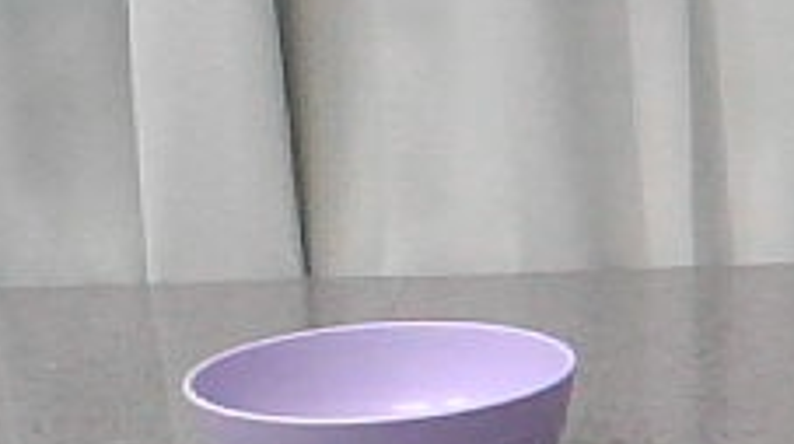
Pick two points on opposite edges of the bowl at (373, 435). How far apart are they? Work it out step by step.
Real span ≈ 11.2 cm
Edges: (204, 435), (557, 435)
Apparent span = 557 − 204 = 353 px
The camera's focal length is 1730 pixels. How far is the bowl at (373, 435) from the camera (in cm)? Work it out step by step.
Distance = focal length × real span / apparent span = 1730 × 11.2 / 353 = 54.9 cm
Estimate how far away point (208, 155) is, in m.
1.01
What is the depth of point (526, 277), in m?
1.02
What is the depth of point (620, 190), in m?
1.04
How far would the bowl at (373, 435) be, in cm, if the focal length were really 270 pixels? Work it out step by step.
Distance = focal length × real span / apparent span = 270 × 11.2 / 353 = 8.6 cm
